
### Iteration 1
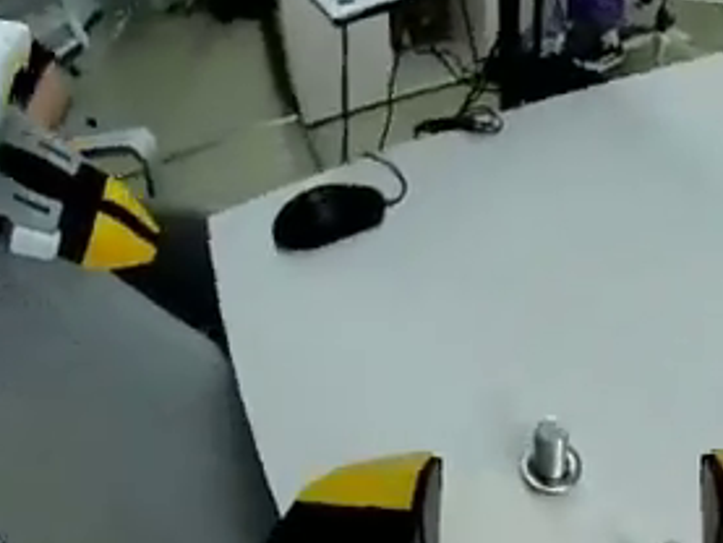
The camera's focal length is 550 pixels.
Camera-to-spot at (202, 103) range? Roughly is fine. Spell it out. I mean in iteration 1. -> two hundred sixty-two centimetres
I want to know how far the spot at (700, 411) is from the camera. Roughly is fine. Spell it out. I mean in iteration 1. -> thirty-two centimetres

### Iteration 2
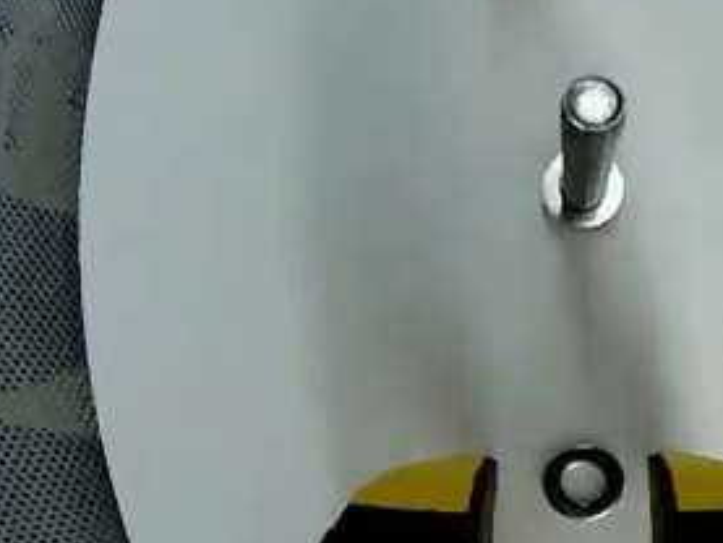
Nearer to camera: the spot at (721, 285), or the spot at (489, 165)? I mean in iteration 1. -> the spot at (721, 285)

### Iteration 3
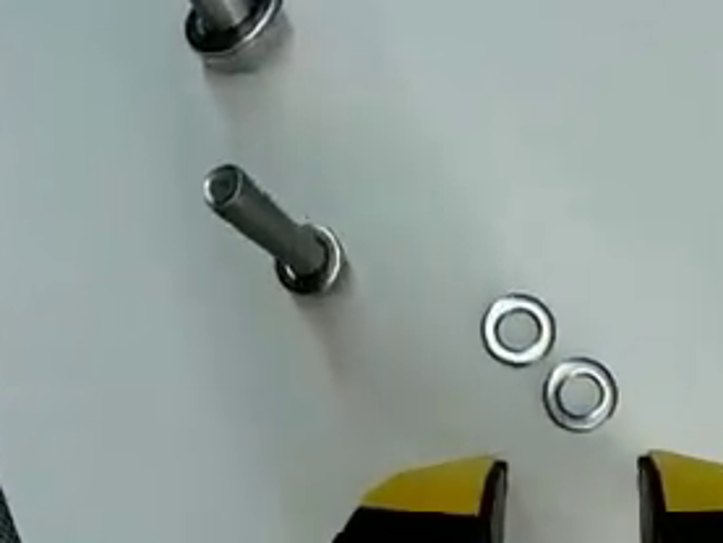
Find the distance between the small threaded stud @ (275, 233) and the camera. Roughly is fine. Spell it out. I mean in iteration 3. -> twelve centimetres
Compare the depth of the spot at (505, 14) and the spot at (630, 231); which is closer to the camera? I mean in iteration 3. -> the spot at (630, 231)

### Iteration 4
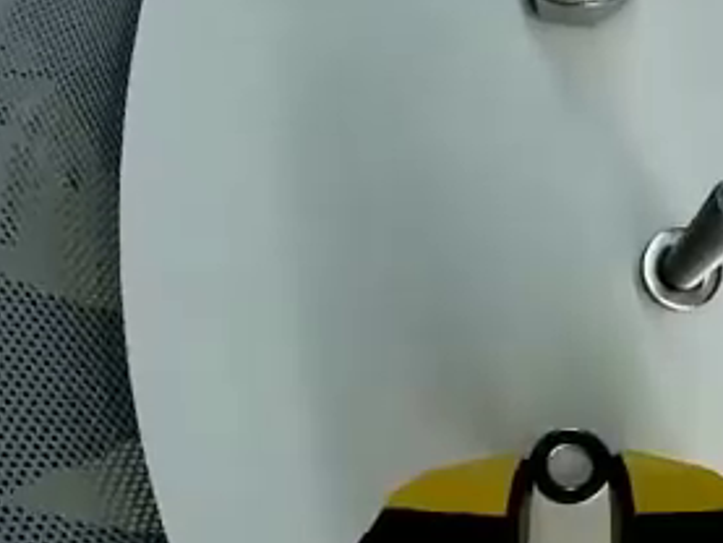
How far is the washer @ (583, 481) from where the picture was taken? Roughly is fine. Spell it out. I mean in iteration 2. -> twelve centimetres
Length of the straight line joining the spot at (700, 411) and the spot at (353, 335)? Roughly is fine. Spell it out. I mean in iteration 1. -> twenty-seven centimetres
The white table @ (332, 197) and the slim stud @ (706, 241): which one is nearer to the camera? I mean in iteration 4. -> the slim stud
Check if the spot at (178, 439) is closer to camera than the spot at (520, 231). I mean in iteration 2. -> no
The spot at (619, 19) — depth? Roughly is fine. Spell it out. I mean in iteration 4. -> fourteen centimetres
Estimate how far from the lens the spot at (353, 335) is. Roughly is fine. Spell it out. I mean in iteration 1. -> forty-four centimetres
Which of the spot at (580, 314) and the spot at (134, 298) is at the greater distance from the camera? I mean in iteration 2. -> the spot at (134, 298)
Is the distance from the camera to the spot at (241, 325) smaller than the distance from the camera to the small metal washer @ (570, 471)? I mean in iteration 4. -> no
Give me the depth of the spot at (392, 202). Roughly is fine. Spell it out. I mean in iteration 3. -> sixteen centimetres
